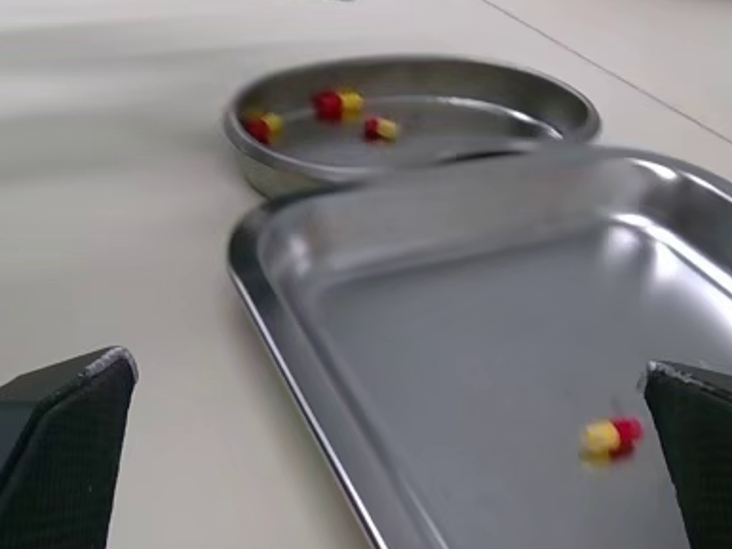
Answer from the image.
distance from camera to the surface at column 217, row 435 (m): 0.216
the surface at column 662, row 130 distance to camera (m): 0.424
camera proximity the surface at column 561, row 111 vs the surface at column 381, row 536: surface at column 381, row 536
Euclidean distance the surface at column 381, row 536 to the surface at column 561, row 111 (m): 0.285
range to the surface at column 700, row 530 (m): 0.088
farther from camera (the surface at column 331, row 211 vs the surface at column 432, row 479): surface at column 331, row 211
